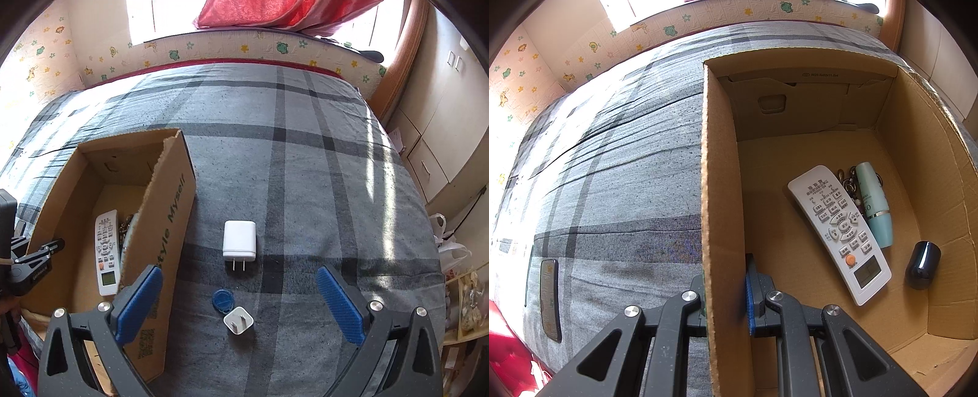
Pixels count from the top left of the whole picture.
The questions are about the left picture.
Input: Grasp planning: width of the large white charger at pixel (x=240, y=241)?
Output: Around 1.7 inches across.
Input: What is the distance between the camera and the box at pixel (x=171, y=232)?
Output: I'd estimate 8.3 inches.
